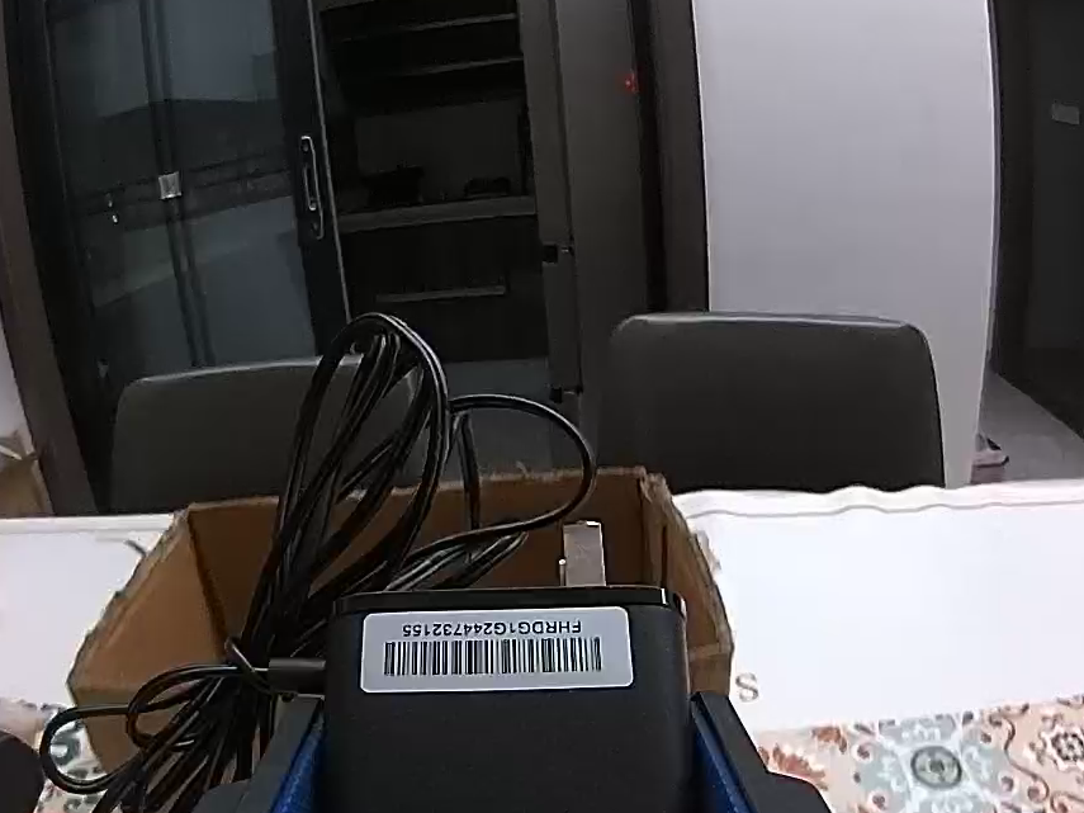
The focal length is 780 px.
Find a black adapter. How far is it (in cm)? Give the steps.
Pixel: (503, 733)
Edges: (323, 737), (688, 731)
Size in the image = √((688 − 323)² + (737 − 731)²) = 365 px
Real size ≈ 4.9 cm
Depth = focal length × real size / size in the image = 780 × 4.9 / 365 = 10.5 cm
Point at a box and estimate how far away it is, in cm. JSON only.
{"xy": [187, 596], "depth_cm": 35.6}
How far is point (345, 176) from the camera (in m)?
3.158
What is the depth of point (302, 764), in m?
0.095
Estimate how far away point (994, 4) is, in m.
2.458
